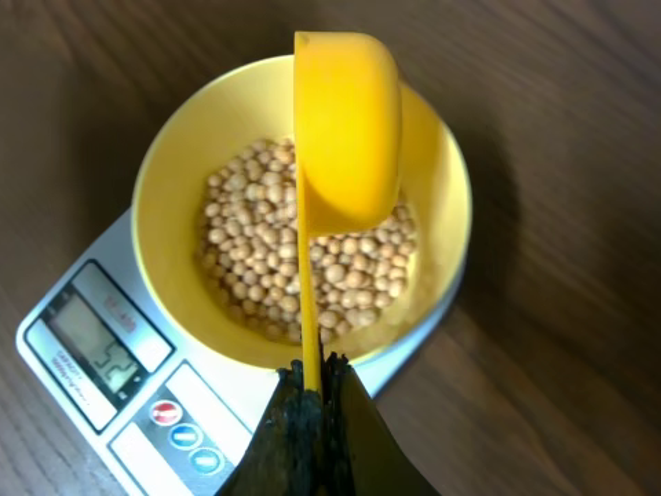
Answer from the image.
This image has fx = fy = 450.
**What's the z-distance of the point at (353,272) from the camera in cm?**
From the lens, the point at (353,272) is about 18.6 centimeters away.

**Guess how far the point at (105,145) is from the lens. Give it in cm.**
The distance between the lens and the point at (105,145) is 26.3 centimeters.

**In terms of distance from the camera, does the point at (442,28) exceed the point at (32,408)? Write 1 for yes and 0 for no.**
1

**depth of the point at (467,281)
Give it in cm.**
From the viewpoint of this photo, the point at (467,281) is 23.0 centimeters away.

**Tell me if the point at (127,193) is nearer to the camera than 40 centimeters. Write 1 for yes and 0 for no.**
1

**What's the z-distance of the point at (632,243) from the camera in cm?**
The distance between the lens and the point at (632,243) is 23.3 centimeters.

